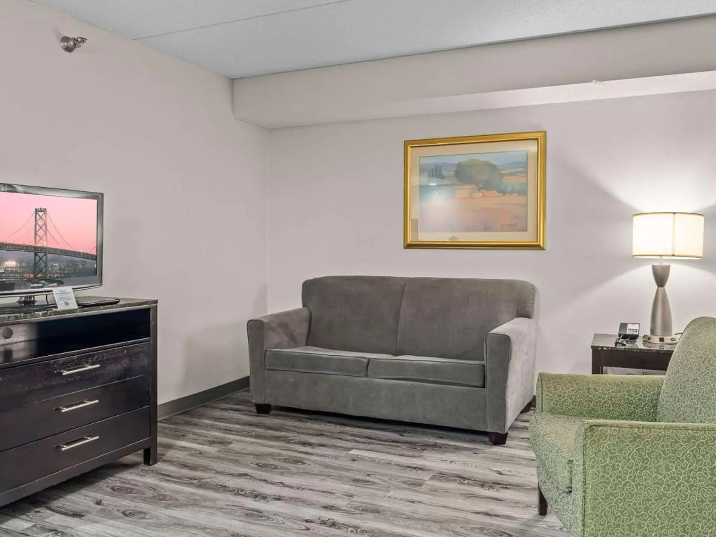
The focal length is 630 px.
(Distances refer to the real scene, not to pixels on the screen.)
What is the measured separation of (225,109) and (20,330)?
2501 millimetres

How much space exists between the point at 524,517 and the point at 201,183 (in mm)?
3085

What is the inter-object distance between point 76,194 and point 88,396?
1.02 metres

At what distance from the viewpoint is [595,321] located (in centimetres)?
426

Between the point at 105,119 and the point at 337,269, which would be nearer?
the point at 105,119

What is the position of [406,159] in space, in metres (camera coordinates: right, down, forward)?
(0.38, -0.84, 4.77)

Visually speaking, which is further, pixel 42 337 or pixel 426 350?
pixel 426 350

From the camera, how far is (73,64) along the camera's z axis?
3.52 metres

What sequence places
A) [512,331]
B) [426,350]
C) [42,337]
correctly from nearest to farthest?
[42,337] → [512,331] → [426,350]

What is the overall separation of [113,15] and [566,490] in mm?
3265

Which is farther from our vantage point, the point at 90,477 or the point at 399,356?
the point at 399,356

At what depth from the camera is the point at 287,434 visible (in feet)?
12.6

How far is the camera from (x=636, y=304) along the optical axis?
13.6 feet

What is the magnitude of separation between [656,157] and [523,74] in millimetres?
1062

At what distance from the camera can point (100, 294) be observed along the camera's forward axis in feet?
12.3

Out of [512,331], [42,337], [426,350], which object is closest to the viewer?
[42,337]

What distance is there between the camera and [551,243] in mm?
4371

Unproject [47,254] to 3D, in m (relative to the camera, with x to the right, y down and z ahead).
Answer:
(-1.50, -0.07, 3.04)

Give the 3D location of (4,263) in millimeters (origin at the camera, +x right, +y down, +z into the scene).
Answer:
(-1596, -26, 2835)

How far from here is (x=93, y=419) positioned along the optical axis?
3001 millimetres

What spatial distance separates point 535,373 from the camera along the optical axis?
4.35 m

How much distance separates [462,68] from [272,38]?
123 cm

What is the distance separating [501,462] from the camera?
132 inches
